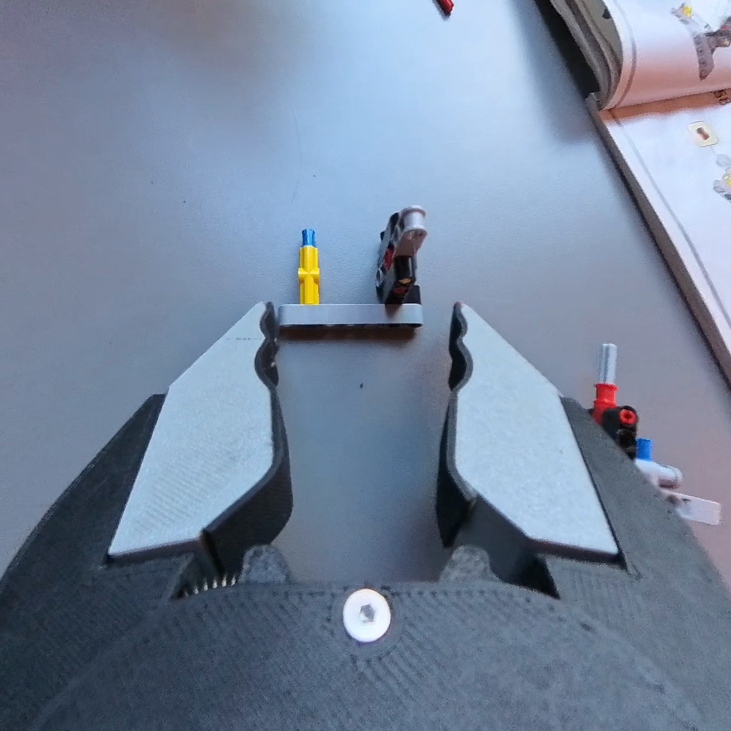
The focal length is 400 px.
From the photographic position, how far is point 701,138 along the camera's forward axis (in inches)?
7.52

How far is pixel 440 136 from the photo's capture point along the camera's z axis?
0.583 ft

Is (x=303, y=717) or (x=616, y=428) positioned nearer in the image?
(x=303, y=717)

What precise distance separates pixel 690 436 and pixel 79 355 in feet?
0.781

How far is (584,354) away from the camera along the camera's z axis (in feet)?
0.544

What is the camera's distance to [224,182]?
160 millimetres

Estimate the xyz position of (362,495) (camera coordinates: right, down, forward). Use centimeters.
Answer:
(-0.1, 4.5, 14.4)

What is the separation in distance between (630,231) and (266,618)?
0.210m

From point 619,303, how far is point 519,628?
0.165 metres

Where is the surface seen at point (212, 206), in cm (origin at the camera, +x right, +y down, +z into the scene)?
(-6.2, -6.5, 15.7)

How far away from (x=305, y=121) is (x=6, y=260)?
13.0 centimetres

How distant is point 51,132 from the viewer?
15.4 cm

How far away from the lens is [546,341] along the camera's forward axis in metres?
0.165

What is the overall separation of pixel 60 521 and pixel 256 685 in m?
0.043

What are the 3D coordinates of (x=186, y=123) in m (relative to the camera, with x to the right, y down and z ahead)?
(-0.077, -0.104, 0.163)

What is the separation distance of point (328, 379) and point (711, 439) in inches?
6.28

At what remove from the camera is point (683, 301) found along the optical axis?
17.7 centimetres

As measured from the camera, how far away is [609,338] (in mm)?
169

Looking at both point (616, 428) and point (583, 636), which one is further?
point (616, 428)

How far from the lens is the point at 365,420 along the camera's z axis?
0.149 meters
